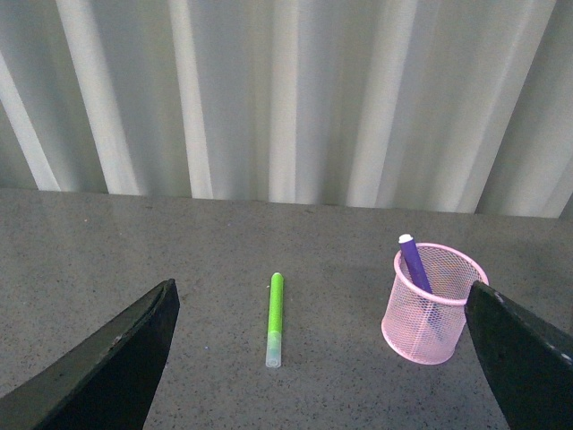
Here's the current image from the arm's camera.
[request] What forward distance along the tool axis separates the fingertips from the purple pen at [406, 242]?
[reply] ~229 millimetres
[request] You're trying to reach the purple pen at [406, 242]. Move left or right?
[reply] right
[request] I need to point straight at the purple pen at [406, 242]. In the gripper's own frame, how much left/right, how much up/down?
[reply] 115 millimetres right; 133 millimetres down
